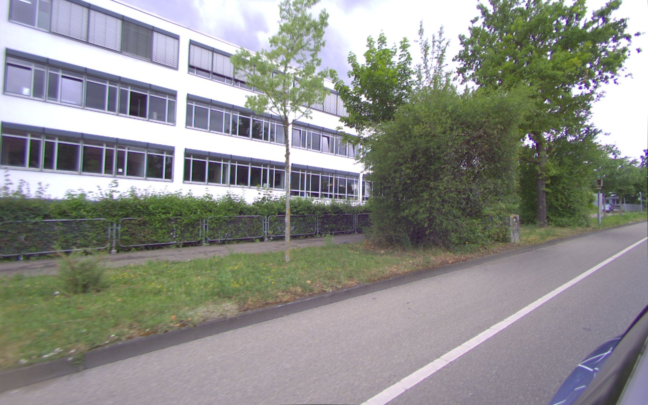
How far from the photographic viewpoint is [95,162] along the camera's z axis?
80.9 ft

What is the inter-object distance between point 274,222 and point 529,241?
353 inches

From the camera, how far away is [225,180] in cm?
2518

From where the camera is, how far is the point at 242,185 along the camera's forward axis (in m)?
25.7

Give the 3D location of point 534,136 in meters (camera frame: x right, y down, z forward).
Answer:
(11.06, -3.08, 17.23)

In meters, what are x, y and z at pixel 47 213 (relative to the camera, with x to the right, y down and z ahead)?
(-6.89, 0.36, 8.49)

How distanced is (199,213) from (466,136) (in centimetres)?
829

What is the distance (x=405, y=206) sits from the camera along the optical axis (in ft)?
31.9

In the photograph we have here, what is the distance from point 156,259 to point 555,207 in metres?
20.4

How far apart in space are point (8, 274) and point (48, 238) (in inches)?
127

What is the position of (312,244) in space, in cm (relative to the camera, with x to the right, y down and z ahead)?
(-24, 144, 1108)

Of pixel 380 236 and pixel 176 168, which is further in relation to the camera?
pixel 176 168

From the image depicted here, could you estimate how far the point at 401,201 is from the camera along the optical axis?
9928 mm

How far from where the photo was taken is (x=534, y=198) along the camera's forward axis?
19.8 m

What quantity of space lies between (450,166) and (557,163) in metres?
13.2

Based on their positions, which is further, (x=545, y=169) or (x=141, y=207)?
(x=545, y=169)

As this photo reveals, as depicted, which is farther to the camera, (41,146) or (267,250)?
(41,146)

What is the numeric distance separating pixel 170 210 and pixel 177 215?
27cm

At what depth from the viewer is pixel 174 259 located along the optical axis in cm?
809

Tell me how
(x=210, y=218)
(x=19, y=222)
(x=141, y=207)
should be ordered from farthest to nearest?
(x=210, y=218), (x=141, y=207), (x=19, y=222)

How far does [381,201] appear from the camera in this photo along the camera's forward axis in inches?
371

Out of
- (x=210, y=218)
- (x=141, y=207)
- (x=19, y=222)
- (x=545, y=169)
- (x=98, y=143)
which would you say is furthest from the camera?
(x=98, y=143)

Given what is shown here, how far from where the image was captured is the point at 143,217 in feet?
32.2
